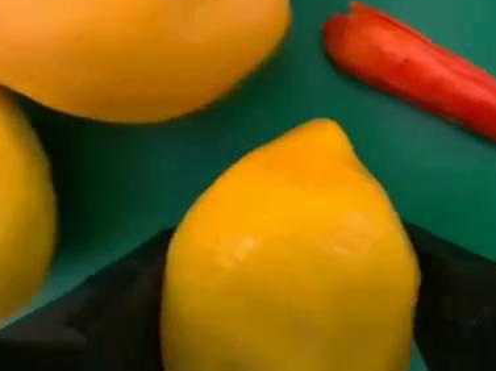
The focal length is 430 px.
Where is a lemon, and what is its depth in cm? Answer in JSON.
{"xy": [290, 272], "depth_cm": 7.2}
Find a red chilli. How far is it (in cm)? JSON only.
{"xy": [440, 80], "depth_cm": 10.0}
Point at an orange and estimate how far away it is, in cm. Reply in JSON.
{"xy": [84, 17], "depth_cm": 6.8}
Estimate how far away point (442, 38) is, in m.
0.107
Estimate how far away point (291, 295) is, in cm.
7.2
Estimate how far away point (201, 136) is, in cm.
12.2
